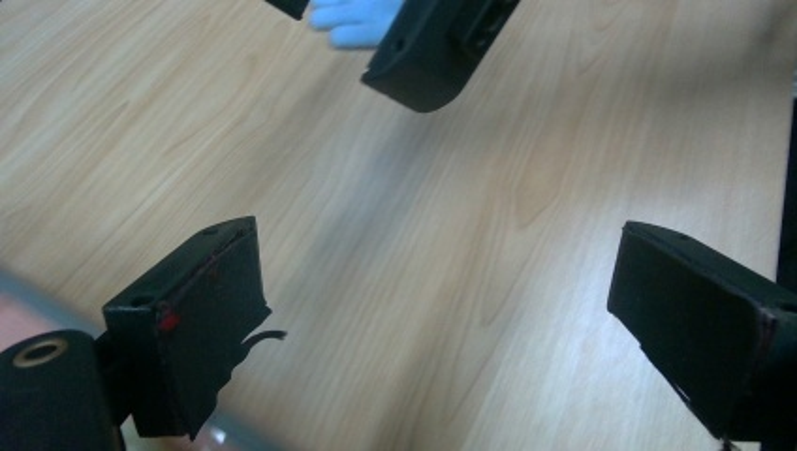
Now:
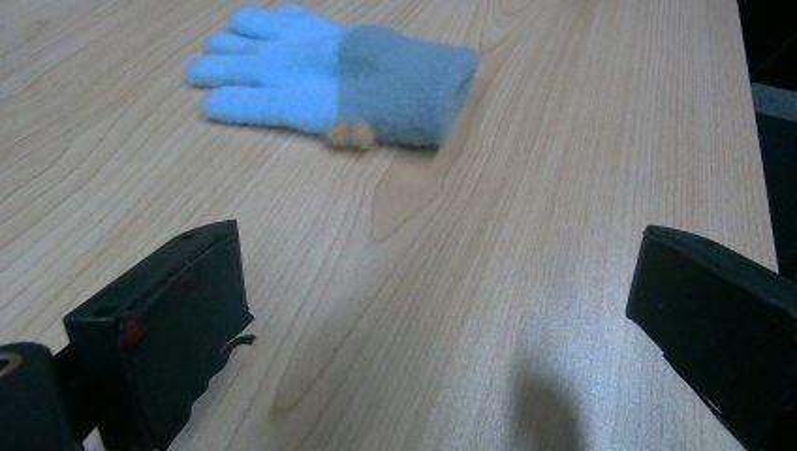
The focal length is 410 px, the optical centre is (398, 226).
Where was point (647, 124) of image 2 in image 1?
[704, 135]
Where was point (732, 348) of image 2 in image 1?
on the gripper
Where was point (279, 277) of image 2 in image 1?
[468, 250]
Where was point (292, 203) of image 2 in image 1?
[465, 202]
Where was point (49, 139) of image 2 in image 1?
[300, 157]
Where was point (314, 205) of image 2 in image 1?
[479, 203]
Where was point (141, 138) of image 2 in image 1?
[357, 155]
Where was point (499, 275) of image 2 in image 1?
[597, 249]
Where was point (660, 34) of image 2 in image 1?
[727, 44]
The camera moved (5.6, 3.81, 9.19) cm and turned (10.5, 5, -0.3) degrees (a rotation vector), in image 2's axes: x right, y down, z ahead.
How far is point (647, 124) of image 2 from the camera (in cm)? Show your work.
Match in image 1: (704, 135)
Lens distortion: small
Corrected for the turn = (704, 135) rotated by (-10.5, -5, 0.3) degrees = (646, 216)
Parallax in y = 216 − 124 = 92 px
Pixels from centre = 216 − 226 = -10 px
Depth = (focal length × move down − pixels from centre × move ahead) / parallax = (410 × 3.81 − (-10) × 9.19) / 92 = (1562.1 − (-91.9)) / 92 = 1654 / 92 = 18.0 cm
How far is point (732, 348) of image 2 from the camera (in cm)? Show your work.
Match in image 1: it moves with the camera, so can't triangulate
Estimated depth ≈ 6.7 cm
